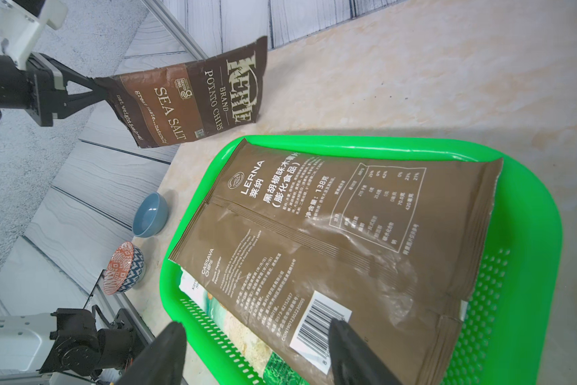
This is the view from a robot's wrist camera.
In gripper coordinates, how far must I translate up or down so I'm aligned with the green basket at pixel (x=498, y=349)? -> You'd move 4.6 cm down.
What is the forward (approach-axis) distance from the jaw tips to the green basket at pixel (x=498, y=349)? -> About 2.0 cm, forward only.
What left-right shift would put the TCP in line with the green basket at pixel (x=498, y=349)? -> 14.1 cm to the right, more or less.
